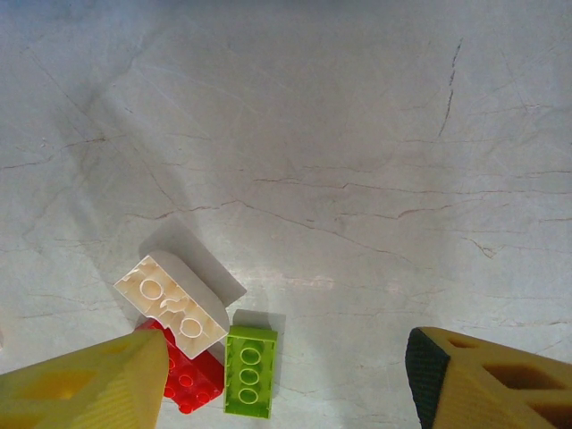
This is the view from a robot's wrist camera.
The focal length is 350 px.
Nudging the cream lego at (174, 304) so it sits nearer the image's vertical centre line means moving it which way, right or left?
[a] left [b] right
b

Which half of the frame is the worse place to drop a tool that must not touch the red lego at (189, 378), right or left?
[a] left [b] right
a

If a horizontal line swept down the image from its top edge, which would it touch first, the red lego at (189, 378) or the cream lego at (174, 304)?
[a] the cream lego [b] the red lego
a

